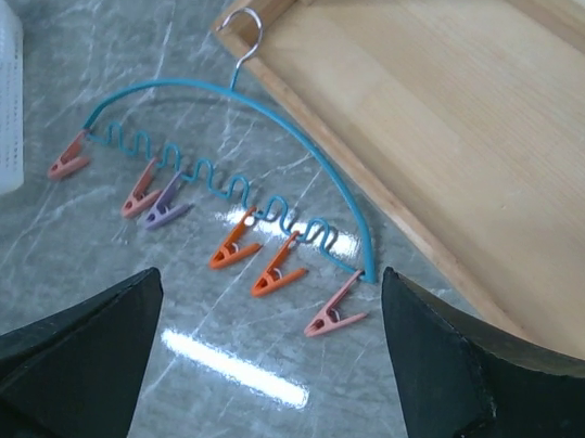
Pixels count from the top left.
depth of the surface at <496, 275>: 359 millimeters
the surface at <128, 261> depth beyond the surface at <446, 138>: 95 millimeters
3D dist the surface at <496, 275> to the surface at <446, 398>: 304 millimeters
more distant of the surface at <234, 140> / the surface at <548, 56>: the surface at <234, 140>
